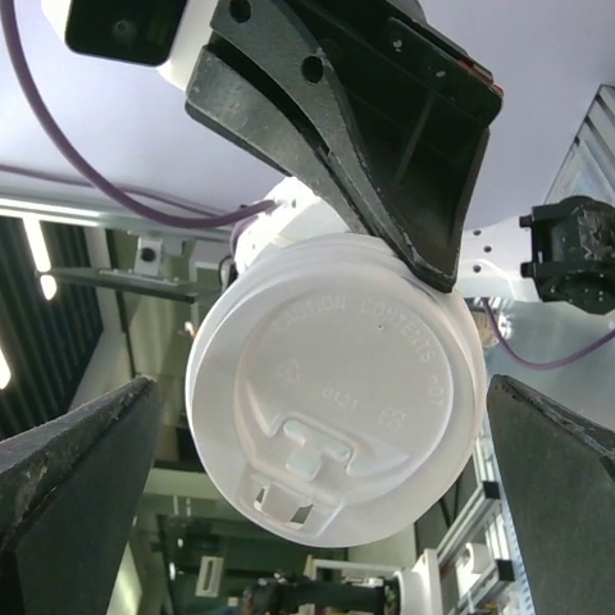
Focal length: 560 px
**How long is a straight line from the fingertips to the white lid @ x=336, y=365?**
1.1 cm

